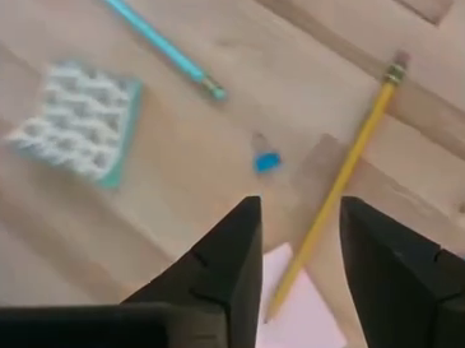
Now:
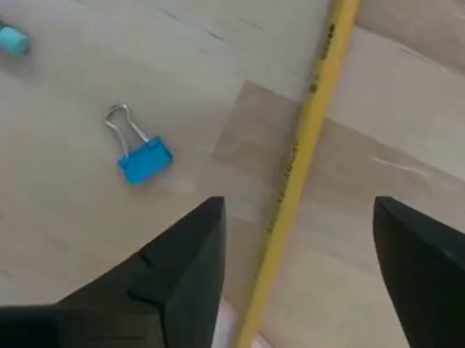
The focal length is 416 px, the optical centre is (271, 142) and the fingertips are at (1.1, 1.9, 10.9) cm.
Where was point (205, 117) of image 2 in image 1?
[300, 147]
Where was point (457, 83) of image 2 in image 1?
[442, 154]
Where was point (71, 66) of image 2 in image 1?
[243, 110]
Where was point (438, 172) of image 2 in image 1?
[425, 202]
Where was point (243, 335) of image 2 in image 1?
[292, 268]
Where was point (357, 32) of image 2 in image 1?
[385, 116]
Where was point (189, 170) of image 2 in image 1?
[287, 171]
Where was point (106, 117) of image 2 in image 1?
[252, 137]
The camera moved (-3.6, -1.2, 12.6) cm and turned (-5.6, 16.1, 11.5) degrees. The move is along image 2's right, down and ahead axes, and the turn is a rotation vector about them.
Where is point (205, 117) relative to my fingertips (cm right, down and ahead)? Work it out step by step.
Same point in image 1: (300, 147)
Lens distortion: small
With the camera's turn undone = (300, 147) rotated by (5.6, -16.1, -11.5) degrees = (179, 112)
Parallax in x = 179 - 205 = -26 px
Pixels from centre = 179 - 271 = -92 px
Depth = (focal length * move right - pixels from centre * move ahead) / parallax = (416 * (-3.6) - (-92) * 12.6) / (-26) = (-1497.6 - (-1159.2)) / (-26) = -338.4 / (-26) = 13.0 cm
Right of the camera = (x - centre x) * depth / focal length = (205 - 271) * 13.0 / 416 = -2.1 cm
Down from the camera = (y - centre y) * depth / focal length = (117 - 142) * 13.0 / 416 = -0.8 cm
Offset = (right, down, depth) - fingertips = (-2.1, -0.8, 13.0) - (1.1, 1.9, 10.9) = (-3.2, -2.7, 2.1) cm
Between the fingers? no
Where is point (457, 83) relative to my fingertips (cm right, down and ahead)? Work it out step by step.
Same point in image 1: (442, 154)
Lens distortion: small
With the camera's turn undone = (442, 154) rotated by (5.6, -16.1, -11.5) degrees = (313, 93)
Parallax in x = 313 - 457 = -144 px
Pixels from centre = 313 - 271 = 42 px
Depth = (focal length * move right - pixels from centre * move ahead) / parallax = (416 * (-3.6) - 42 * 12.6) / (-144) = (-1497.6 - 529.2) / (-144) = -2026.8 / (-144) = 14.1 cm
Right of the camera = (x - centre x) * depth / focal length = (457 - 271) * 14.1 / 416 = 6.3 cm
Down from the camera = (y - centre y) * depth / focal length = (83 - 142) * 14.1 / 416 = -2.0 cm
Offset = (right, down, depth) - fingertips = (6.3, -2.0, 14.1) - (1.1, 1.9, 10.9) = (5.2, -3.9, 3.2) cm
Between the fingers? no
